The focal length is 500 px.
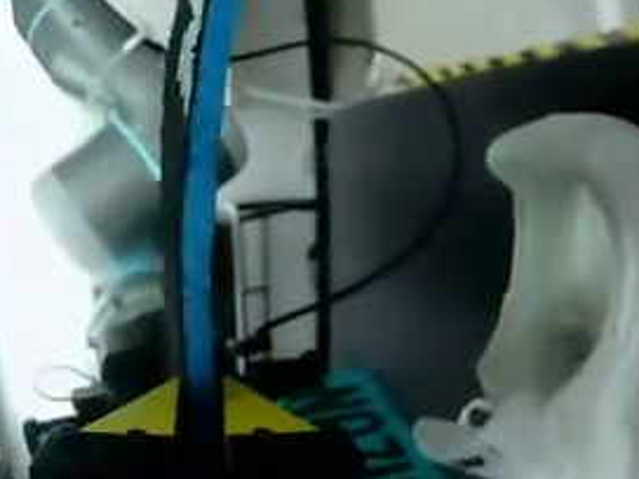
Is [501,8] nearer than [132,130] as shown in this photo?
No

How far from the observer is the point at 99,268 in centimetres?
35.0

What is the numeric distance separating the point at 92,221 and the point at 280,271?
2950mm

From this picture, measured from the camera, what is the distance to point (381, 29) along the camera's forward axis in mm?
2278

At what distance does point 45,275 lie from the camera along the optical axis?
2880mm

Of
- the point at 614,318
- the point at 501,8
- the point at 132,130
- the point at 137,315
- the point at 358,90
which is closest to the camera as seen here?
the point at 614,318

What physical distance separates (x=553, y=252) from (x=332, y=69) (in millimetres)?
3037

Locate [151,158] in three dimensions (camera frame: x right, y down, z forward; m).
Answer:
(-0.122, -0.059, 0.346)

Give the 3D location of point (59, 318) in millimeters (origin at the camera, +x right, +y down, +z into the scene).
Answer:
(-1695, 560, 2955)

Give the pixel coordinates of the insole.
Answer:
[207, 88]

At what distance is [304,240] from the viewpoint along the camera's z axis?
3269mm

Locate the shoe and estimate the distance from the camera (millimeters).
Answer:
(602, 346), 182 millimeters

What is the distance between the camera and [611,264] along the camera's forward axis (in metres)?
0.189

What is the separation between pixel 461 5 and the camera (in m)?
1.607

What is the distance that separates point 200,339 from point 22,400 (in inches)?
149.23

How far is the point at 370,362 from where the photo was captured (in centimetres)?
70.1

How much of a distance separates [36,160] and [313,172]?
1.805 m

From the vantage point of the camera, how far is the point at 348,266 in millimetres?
782

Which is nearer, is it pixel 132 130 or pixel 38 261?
pixel 132 130
